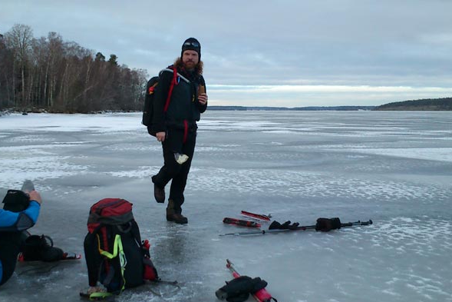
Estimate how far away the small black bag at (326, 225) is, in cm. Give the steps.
Endpoints: (315, 224), (341, 224)
True size ≈ 26.3 cm
Size in the image = 341 - 315 = 26 px
Focal length ≈ 460 px
Depth = focal length · true size / size in the image = 460 · 26.3 / 26 = 465.3 cm
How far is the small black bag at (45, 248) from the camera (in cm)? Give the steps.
Endpoints: (21, 252), (63, 252)
True size ≈ 33.1 cm
Size in the image = 63 - 21 = 42 px
Depth = focal length · true size / size in the image = 460 · 33.1 / 42 = 362.5 cm
